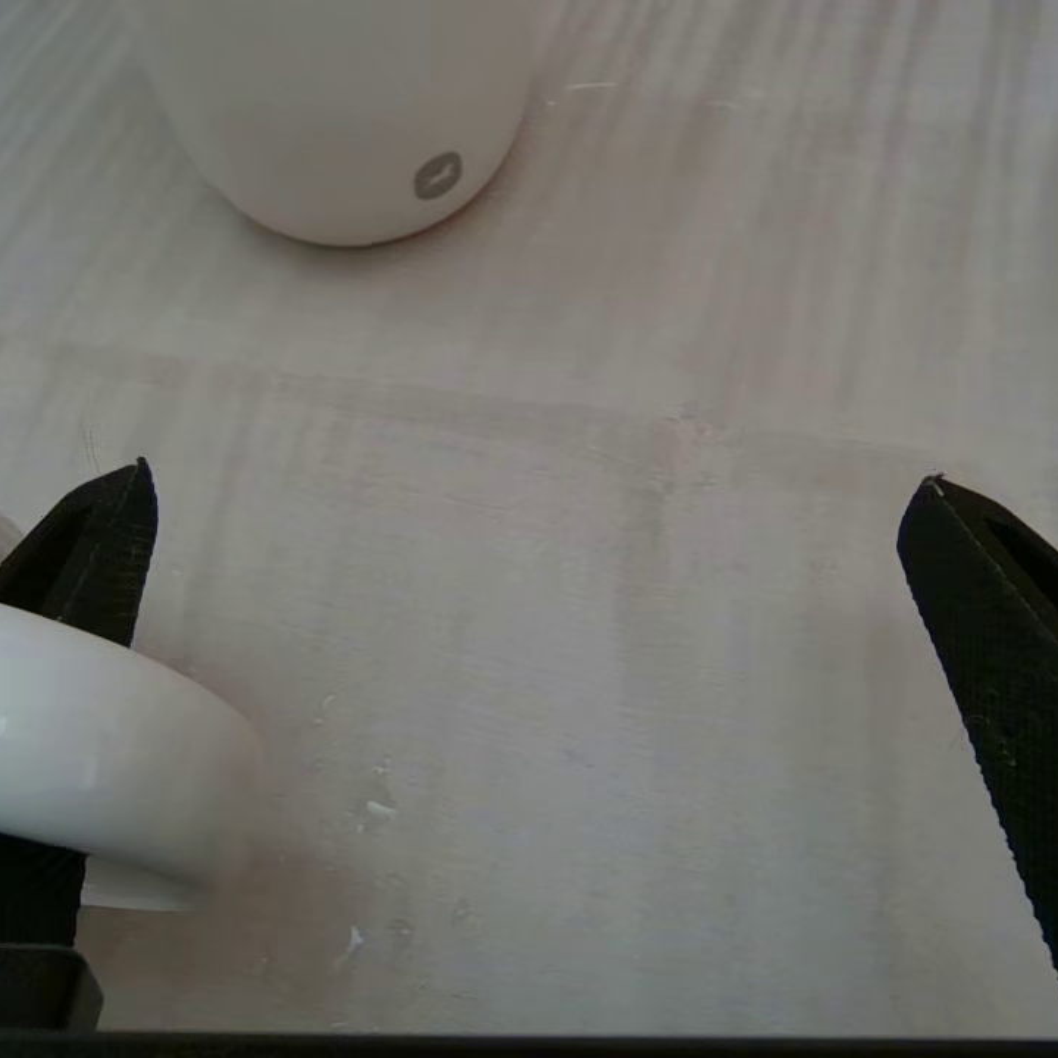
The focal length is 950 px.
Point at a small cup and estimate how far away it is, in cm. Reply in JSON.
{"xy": [348, 118], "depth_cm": 15.6}
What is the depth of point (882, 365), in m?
0.168
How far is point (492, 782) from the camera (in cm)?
14.0
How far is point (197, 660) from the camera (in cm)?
15.2
